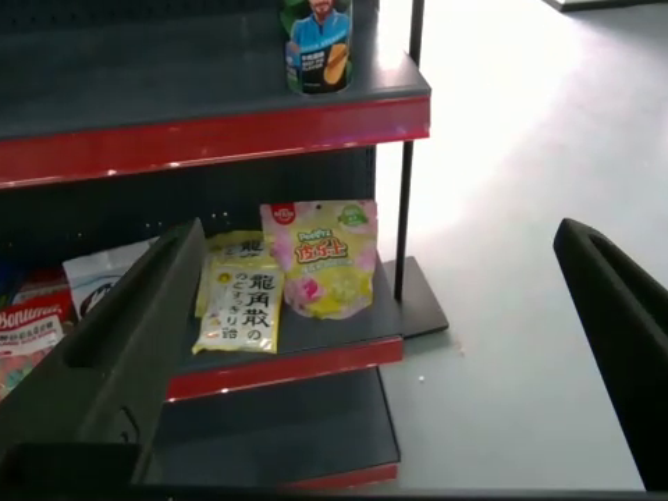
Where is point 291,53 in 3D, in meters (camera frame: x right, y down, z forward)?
(-0.037, -0.175, 0.410)

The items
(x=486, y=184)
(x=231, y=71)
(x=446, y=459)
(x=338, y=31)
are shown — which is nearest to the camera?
(x=338, y=31)

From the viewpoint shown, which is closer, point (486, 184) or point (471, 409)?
point (471, 409)

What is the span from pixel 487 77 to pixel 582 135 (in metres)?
0.62

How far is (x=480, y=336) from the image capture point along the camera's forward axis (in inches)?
54.32

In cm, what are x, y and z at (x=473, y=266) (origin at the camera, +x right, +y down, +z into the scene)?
(48.8, 5.7, 158.9)

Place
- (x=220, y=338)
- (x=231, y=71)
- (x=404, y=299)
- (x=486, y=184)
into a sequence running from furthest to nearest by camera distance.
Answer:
(x=486, y=184), (x=404, y=299), (x=220, y=338), (x=231, y=71)

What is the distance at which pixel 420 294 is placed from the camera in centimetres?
144.5

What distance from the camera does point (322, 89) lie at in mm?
427

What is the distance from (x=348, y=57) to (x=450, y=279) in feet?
3.99

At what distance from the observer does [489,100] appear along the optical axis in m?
2.32

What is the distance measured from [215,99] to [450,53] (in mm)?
2582

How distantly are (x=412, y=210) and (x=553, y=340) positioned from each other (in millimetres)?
684

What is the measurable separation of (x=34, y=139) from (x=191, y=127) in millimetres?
133

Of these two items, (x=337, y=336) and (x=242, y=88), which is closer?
(x=242, y=88)

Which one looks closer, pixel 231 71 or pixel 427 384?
pixel 231 71

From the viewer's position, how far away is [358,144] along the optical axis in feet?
1.44

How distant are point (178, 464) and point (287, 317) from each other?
1.659 ft

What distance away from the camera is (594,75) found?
2.49 meters

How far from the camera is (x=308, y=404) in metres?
1.10

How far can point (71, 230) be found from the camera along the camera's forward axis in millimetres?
857

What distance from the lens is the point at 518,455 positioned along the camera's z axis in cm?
113.8

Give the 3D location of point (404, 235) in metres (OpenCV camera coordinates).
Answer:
(0.189, -0.037, 1.219)
